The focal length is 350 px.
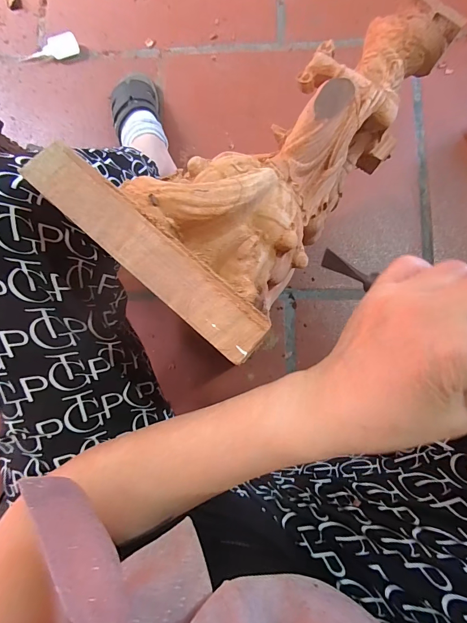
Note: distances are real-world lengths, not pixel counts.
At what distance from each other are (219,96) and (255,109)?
0.278 feet

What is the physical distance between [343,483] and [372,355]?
0.729 feet

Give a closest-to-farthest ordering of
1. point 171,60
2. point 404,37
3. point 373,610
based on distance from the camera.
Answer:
point 373,610
point 404,37
point 171,60

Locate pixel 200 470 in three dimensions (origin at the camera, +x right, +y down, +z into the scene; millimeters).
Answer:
(-20, 94, 205)

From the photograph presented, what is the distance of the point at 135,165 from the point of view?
0.50 m

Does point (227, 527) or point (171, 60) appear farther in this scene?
point (171, 60)

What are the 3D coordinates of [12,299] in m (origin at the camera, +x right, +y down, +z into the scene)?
(-0.181, -0.010, 0.281)

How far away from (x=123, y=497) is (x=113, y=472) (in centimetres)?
1.9

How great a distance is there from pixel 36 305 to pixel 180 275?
0.15m

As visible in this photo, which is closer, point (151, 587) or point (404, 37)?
point (151, 587)

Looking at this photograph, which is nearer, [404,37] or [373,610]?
[373,610]

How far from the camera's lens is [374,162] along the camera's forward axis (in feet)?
1.56

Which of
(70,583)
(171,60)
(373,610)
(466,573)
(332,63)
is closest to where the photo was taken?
(70,583)

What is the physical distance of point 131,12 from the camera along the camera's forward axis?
2.383 ft

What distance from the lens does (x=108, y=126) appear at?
70.7 cm

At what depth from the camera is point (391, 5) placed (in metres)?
0.68

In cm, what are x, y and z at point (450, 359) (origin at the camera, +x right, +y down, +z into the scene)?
(9.5, 2.1, 15.3)

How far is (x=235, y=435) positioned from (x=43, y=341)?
0.642 ft

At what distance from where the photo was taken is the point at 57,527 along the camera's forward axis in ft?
0.44

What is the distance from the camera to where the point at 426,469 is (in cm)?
30.5

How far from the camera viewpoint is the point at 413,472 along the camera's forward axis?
311 mm

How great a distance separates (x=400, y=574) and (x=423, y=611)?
2.9 centimetres

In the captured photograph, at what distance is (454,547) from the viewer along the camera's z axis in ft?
0.86
